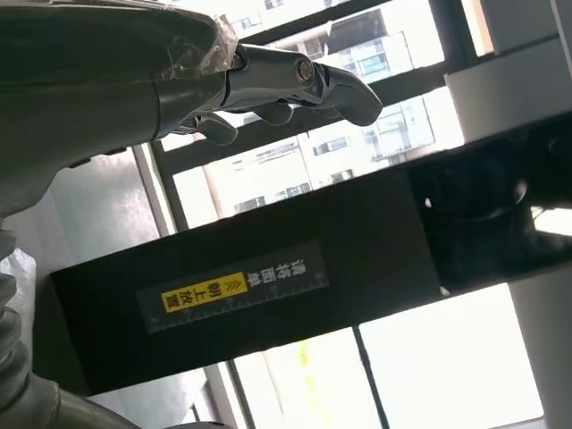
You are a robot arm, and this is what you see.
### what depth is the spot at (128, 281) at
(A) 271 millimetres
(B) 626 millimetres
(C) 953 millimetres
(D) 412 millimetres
(D)

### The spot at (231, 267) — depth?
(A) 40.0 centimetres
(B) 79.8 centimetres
(A)

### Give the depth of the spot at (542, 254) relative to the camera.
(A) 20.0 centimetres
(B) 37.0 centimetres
(B)

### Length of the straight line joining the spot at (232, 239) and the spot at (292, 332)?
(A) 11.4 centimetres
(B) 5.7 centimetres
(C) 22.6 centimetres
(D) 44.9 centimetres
(A)

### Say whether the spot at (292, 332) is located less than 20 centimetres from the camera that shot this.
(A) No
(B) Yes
(A)

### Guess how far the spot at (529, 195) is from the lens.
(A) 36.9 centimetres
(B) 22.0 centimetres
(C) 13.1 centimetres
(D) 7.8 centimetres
(A)

